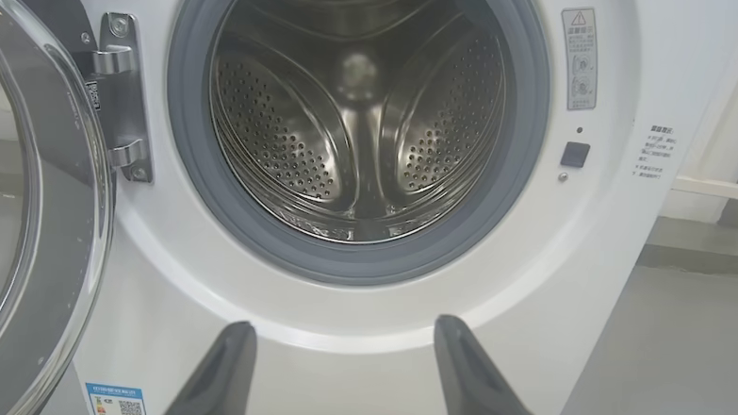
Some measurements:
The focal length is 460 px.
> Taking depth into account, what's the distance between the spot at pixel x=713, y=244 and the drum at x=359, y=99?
Approximately 141.0 cm
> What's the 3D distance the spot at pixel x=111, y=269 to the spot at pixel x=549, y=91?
Approximately 44.4 cm
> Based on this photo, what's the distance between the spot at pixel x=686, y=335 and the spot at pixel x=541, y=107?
Approximately 92.4 cm
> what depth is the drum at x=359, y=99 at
Approximately 44.7 cm
